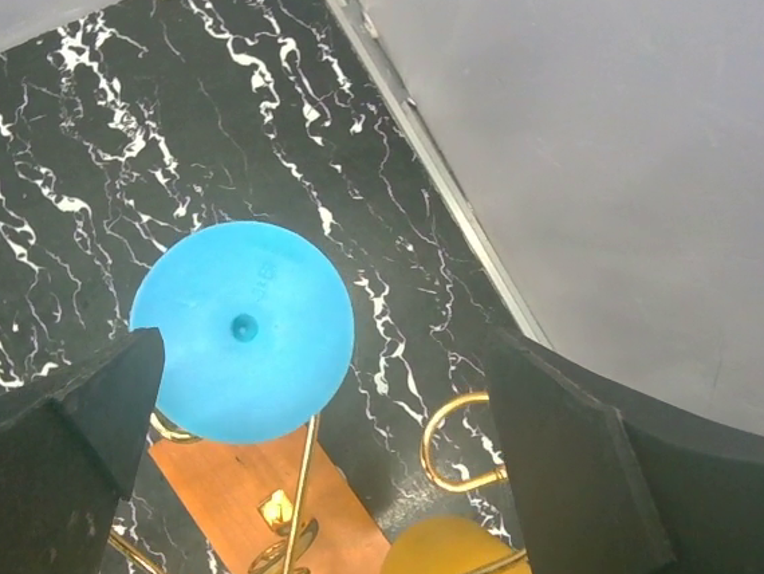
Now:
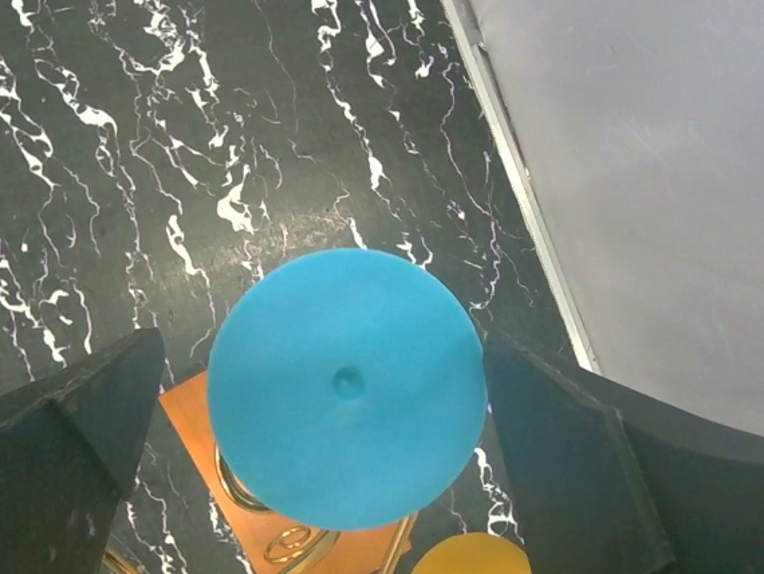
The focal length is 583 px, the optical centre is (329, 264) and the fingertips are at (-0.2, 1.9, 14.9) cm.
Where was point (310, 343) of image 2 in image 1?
[210, 299]
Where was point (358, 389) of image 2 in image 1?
[253, 333]
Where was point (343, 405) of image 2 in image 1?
[242, 346]
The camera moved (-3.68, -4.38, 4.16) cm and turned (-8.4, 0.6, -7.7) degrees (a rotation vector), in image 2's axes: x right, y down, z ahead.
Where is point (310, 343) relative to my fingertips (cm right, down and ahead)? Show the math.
Same point in image 1: (210, 299)
Lens distortion: small
Corrected for the turn = (210, 299) rotated by (8.4, -0.6, 7.7) degrees = (205, 197)
Parallax in y = 197 − 343 = -146 px
Pixels from centre = 197 − 264 = -67 px
Depth = (focal length × move down − pixels from centre × move ahead) ÷ parallax = (583 × (-4.38) − (-67) × 4.16) ÷ (-146) = (-2553.54 − (-278.72)) ÷ (-146) = -2274.82 ÷ (-146) = 15.6 cm
Right of the camera = (x − centre x) × depth ÷ focal length = (310 − 329) × 15.6 ÷ 583 = -0.5 cm
Down from the camera = (y − centre y) × depth ÷ focal length = (343 − 264) × 15.6 ÷ 583 = 2.1 cm
Offset = (right, down, depth) − fingertips = (-0.5, 2.1, 15.6) − (-0.2, 1.9, 14.9) = (-0.3, 0.2, 0.7) cm
Between the fingers? yes
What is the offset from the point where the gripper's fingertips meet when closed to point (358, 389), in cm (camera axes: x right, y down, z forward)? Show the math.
Same point in image 1: (253, 333)
Lens distortion: small
Corrected for the turn = (253, 333) rotated by (8.4, -0.6, 7.7) degrees = (244, 236)
Parallax in y = 236 − 389 = -153 px
Pixels from centre = 236 − 264 = -28 px
Depth = (focal length × move down − pixels from centre × move ahead) ÷ parallax = (583 × (-4.38) − (-28) × 4.16) ÷ (-153) = (-2553.54 − (-116.48)) ÷ (-153) = -2437.06 ÷ (-153) = 15.9 cm
Right of the camera = (x − centre x) × depth ÷ focal length = (358 − 329) × 15.9 ÷ 583 = 0.8 cm
Down from the camera = (y − centre y) × depth ÷ focal length = (389 − 264) × 15.9 ÷ 583 = 3.4 cm
Offset = (right, down, depth) − fingertips = (0.8, 3.4, 15.9) − (-0.2, 1.9, 14.9) = (1.0, 1.5, 1.0) cm
Between the fingers? maybe
